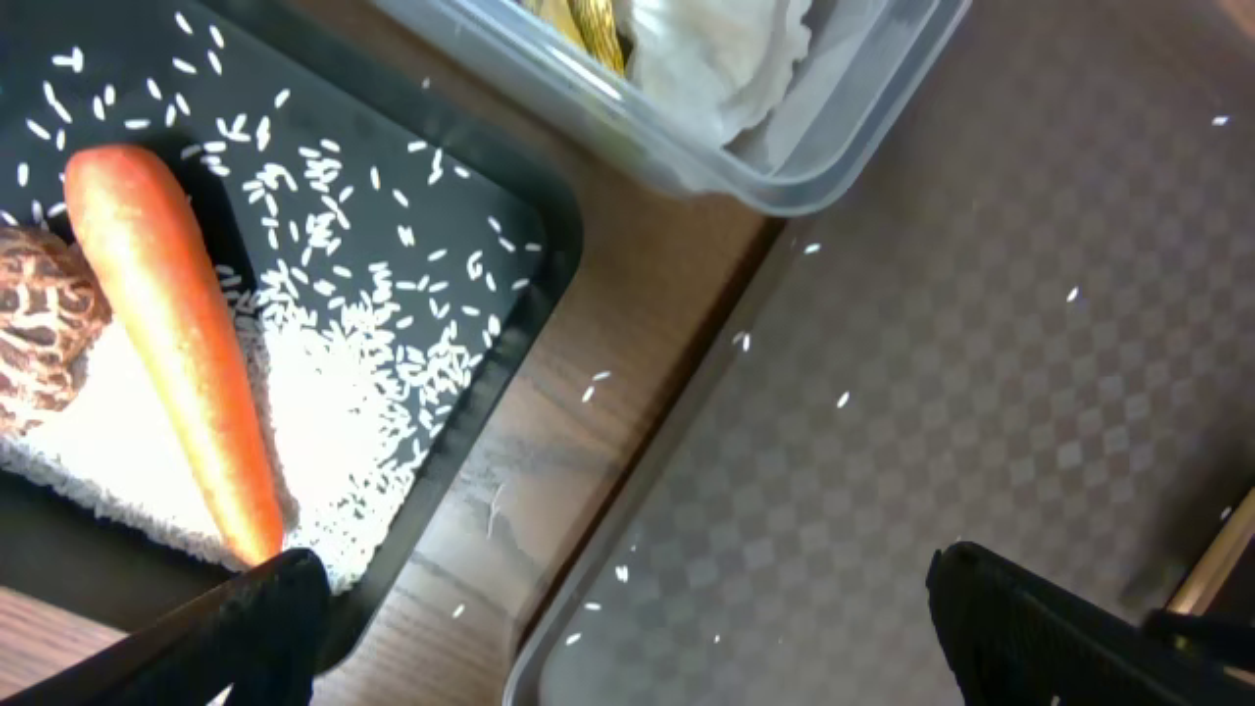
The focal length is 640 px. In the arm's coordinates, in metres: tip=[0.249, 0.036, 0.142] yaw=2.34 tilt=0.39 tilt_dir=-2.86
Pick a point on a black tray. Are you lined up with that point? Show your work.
Black tray: at (81, 561)
Spot straight below the gripper: (554, 395)
Offset right in the picture: about -0.155 m
Offset up in the picture: about -0.050 m
Picture right, in the arm's axes = (cos(yaw), sin(yaw)) = (cos(2.34), sin(2.34)) = (-0.696, 0.718)
Picture up, in the arm's axes = (-sin(yaw), cos(yaw)) = (-0.718, -0.696)
Move = offset right * picture right + offset up * picture up = -0.155 * (-0.696, 0.718) + (-0.050) * (-0.718, -0.696) = (0.144, -0.076) m
New position = tip + move = (0.249, 0.036) + (0.144, -0.076) = (0.393, -0.040) m
Length of the move = sqrt(0.144^2 + (-0.076)^2) = 0.163 m
Lined up (within 0.02 m)? 0.163 >= 0.02, so no
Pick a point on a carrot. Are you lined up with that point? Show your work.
Carrot: at (132, 218)
Spot straight below the gripper: (554, 395)
Offset right in the picture: about -0.127 m
Offset up in the picture: about 0.060 m
Picture right, in the arm's axes = (cos(yaw), sin(yaw)) = (cos(2.34), sin(2.34)) = (-0.696, 0.718)
Picture up, in the arm's axes = (-sin(yaw), cos(yaw)) = (-0.718, -0.696)
Move = offset right * picture right + offset up * picture up = -0.127 * (-0.696, 0.718) + 0.060 * (-0.718, -0.696) = (0.045, -0.133) m
New position = tip + move = (0.249, 0.036) + (0.045, -0.133) = (0.294, -0.097) m
Length of the move = sqrt(0.045^2 + (-0.133)^2) = 0.140 m
Lined up (within 0.02 m)? 0.140 >= 0.02, so no
